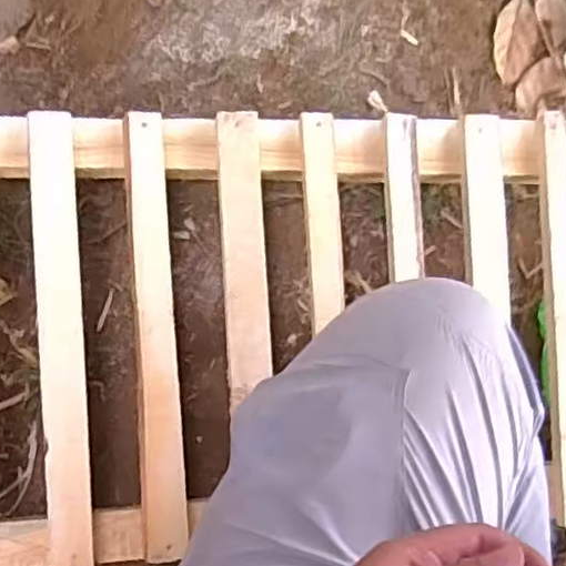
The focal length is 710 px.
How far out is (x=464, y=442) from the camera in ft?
1.565

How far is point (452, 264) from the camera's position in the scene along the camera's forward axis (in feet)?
2.637

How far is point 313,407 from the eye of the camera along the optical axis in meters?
0.482

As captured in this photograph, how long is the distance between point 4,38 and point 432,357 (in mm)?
525

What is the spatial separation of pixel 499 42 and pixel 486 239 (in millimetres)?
345

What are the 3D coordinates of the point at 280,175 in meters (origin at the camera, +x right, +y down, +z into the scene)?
(-0.004, -0.095, 0.711)

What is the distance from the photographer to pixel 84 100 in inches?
28.63

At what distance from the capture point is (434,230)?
0.821 meters

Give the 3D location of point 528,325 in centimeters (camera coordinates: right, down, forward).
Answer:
(28.4, 5.5, 84.7)

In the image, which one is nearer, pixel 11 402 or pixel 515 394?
pixel 515 394

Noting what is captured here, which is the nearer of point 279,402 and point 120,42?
point 279,402

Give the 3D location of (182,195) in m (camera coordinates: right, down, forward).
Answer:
(-0.096, -0.077, 0.703)

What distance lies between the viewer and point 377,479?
1.472 feet

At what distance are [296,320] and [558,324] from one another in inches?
10.07

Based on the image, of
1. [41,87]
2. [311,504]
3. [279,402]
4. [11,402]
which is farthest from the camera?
[41,87]

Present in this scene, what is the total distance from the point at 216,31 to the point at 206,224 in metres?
0.193

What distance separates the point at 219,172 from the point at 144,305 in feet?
0.464

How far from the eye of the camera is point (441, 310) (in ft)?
1.701

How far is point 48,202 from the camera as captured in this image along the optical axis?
2.083 feet

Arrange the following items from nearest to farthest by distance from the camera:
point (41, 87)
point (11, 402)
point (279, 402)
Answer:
point (279, 402)
point (11, 402)
point (41, 87)

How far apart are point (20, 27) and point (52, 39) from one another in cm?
3.3

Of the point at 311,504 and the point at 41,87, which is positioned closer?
the point at 311,504

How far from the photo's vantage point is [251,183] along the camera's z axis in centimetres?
66.8
